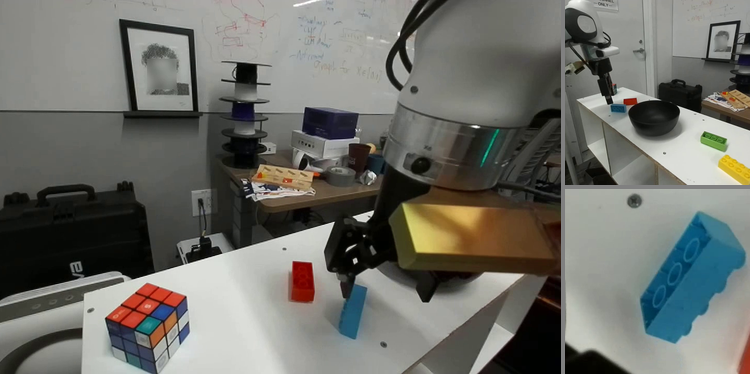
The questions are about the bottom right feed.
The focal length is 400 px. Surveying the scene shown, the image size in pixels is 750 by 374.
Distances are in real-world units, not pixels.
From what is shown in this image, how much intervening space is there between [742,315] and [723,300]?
0.018 metres

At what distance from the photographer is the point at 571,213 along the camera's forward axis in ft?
0.670

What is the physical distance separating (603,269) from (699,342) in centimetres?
8.4

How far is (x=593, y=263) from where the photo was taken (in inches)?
8.78

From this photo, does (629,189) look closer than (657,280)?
Yes

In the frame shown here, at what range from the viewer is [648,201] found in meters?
0.206

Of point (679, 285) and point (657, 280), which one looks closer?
point (679, 285)

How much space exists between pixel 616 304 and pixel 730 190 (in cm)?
9.2

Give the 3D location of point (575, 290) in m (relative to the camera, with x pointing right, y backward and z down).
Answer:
(-0.049, -0.232, 0.006)

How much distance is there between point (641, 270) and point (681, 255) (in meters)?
0.028

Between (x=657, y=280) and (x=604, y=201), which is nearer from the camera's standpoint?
(x=604, y=201)

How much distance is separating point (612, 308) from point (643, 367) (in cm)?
5.5

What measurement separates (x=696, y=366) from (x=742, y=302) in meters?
0.058

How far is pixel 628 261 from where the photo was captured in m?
0.226

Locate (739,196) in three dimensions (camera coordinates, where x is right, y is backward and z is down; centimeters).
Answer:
(4.1, -21.2, -4.4)

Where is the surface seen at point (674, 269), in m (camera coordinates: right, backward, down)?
(0.008, -0.213, -0.006)

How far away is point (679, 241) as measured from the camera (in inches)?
8.62

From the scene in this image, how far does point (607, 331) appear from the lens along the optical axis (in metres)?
0.253

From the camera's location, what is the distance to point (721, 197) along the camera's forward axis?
21.1 centimetres

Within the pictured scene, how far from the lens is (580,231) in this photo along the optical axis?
0.211 metres

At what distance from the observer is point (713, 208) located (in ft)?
0.701
